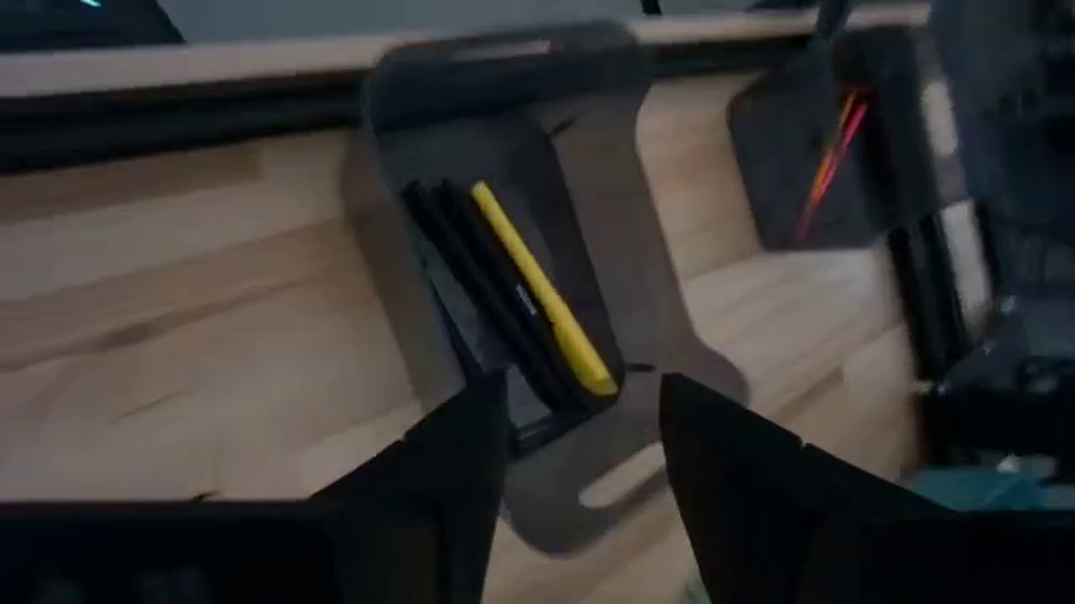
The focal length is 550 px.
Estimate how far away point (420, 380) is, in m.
0.266
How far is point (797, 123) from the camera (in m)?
0.352
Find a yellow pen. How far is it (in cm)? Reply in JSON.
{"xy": [541, 284], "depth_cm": 29.2}
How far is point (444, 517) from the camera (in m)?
0.060
